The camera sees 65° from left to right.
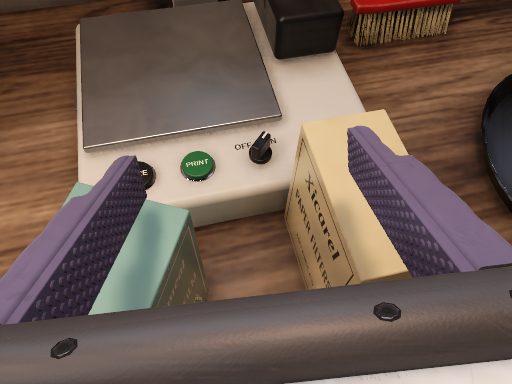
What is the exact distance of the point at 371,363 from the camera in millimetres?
62

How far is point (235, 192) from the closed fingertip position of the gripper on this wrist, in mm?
189

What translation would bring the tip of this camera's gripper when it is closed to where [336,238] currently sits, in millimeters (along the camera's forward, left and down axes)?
(72, -62, 47)

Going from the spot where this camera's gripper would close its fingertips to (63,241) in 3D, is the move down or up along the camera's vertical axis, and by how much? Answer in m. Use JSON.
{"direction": "down", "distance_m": 0.031}

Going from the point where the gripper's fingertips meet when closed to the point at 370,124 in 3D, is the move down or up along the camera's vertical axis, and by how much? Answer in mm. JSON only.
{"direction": "up", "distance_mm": 37}

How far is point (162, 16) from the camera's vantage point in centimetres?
51.1

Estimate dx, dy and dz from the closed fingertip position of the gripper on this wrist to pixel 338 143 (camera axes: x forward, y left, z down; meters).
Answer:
(0.094, -0.068, -0.021)

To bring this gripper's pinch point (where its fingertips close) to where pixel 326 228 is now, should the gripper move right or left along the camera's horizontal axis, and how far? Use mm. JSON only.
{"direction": "right", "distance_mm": 58}

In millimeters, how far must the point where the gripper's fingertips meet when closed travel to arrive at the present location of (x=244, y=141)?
221

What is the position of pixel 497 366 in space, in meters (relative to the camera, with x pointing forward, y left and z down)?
(0.058, -0.035, 0.025)

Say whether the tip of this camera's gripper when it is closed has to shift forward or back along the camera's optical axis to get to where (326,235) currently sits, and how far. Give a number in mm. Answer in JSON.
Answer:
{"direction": "forward", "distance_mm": 94}

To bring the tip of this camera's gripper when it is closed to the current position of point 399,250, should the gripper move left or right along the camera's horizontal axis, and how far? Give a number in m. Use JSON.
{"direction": "right", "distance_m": 0.055}

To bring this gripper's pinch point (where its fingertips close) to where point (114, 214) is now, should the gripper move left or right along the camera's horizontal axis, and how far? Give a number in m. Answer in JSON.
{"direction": "left", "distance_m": 0.052}

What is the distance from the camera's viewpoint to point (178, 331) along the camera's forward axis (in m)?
0.073

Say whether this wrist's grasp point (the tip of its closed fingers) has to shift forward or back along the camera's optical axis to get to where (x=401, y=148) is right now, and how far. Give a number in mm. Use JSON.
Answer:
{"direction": "forward", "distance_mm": 93}

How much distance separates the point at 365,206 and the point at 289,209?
0.143 meters

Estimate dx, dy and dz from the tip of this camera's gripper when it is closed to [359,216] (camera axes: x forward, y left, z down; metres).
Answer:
(0.063, -0.076, 0.032)

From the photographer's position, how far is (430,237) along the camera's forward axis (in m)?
0.111

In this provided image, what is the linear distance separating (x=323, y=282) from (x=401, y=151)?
0.123 metres

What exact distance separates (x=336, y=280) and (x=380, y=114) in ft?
0.440
